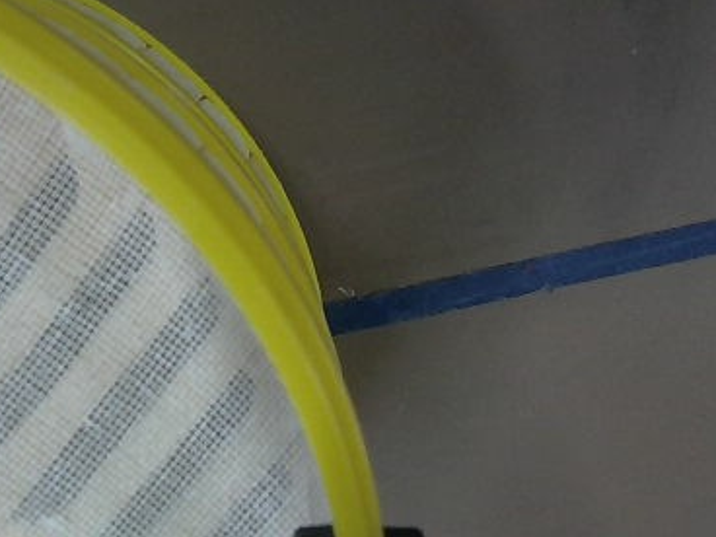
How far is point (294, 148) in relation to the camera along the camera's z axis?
0.778 feet

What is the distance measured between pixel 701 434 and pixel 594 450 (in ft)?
0.103

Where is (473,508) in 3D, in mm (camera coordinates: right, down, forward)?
(34, 70, 269)

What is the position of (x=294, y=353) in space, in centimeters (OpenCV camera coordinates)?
(-0.9, 1.2, 12.4)

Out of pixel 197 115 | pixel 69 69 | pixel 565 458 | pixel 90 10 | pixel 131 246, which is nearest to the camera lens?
pixel 69 69

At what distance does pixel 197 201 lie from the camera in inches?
4.61

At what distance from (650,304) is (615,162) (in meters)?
0.042

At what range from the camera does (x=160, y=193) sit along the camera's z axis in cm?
11.6

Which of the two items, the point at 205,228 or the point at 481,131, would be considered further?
the point at 481,131

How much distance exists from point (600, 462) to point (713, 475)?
0.034 metres

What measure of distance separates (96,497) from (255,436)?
0.031 meters

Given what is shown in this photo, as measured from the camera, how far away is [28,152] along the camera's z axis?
14.2 centimetres

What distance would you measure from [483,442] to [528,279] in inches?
1.95

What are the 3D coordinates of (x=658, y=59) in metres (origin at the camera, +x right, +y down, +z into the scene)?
(0.078, -0.055, 0.242)

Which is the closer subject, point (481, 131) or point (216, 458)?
point (216, 458)

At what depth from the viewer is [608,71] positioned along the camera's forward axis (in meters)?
0.241

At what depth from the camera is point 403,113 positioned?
23.8cm

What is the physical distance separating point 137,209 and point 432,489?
0.503 feet

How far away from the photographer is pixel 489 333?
10.08 inches

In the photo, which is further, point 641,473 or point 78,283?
point 641,473

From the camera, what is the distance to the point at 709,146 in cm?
24.9

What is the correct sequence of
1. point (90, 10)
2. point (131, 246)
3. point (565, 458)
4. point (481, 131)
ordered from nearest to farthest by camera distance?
1. point (131, 246)
2. point (90, 10)
3. point (481, 131)
4. point (565, 458)

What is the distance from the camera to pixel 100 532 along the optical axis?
0.521 ft
